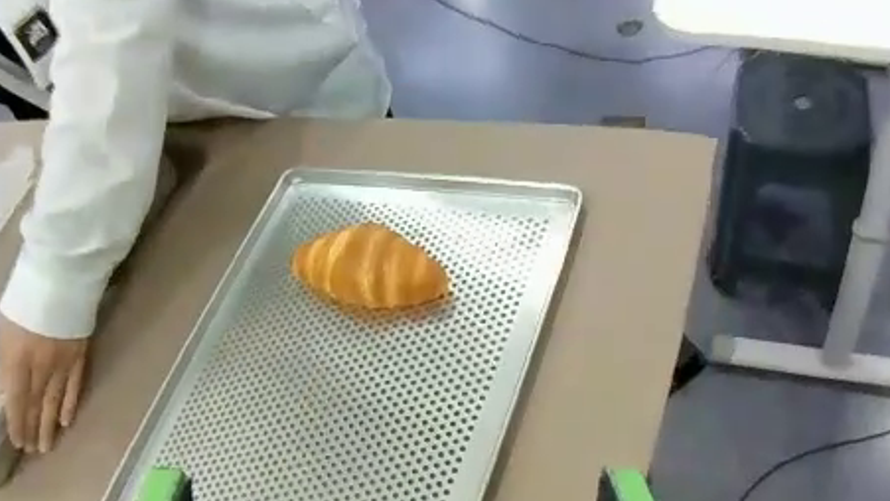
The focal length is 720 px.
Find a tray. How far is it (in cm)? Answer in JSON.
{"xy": [334, 432], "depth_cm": 53.1}
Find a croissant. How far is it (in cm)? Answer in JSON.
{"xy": [360, 265], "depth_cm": 55.7}
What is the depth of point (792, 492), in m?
1.146
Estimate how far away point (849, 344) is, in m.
1.124
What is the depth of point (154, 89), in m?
0.581
